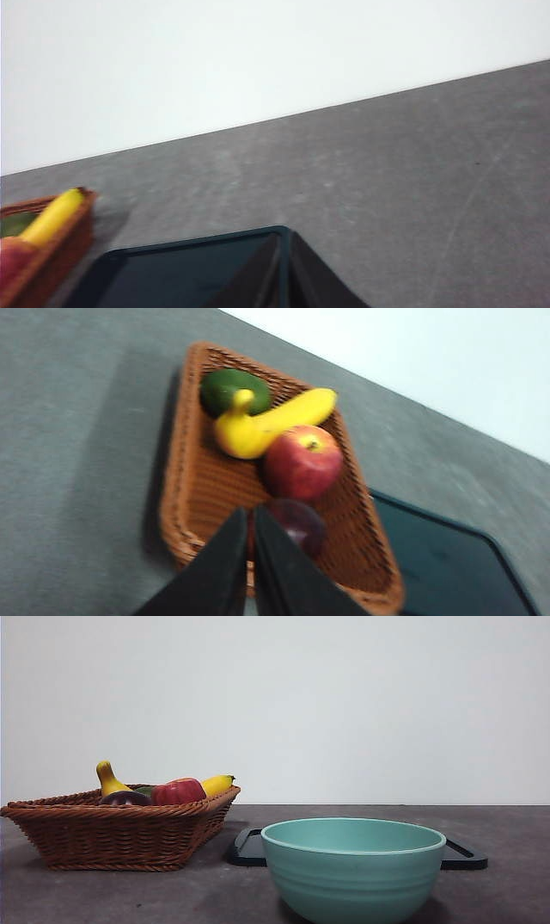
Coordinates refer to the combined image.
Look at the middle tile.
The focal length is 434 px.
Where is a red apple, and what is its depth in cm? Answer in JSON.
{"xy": [301, 462], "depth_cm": 38.5}
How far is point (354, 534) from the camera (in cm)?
38.3
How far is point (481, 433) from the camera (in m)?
0.935
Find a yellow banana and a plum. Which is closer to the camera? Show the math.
Yellow banana: pixel (268, 426), depth ≈ 43.1 cm
Plum: pixel (299, 523), depth ≈ 32.1 cm
Comparison: 32.1 < 43.1
Closer to the camera: plum
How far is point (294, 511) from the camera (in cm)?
32.8
